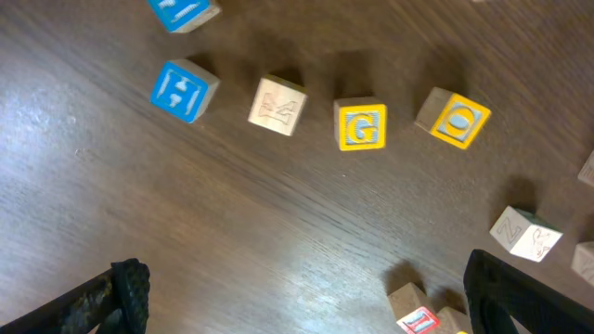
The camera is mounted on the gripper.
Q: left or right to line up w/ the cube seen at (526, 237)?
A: right
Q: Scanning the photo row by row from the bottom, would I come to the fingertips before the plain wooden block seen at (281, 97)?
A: yes
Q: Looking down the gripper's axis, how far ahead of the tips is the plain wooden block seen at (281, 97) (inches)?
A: 4.9
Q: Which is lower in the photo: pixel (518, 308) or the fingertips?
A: pixel (518, 308)
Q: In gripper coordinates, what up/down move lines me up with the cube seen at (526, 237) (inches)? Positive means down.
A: 3.3
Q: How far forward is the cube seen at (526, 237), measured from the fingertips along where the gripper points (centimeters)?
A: 12.0
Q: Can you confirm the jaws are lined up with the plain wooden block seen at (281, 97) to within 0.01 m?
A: no
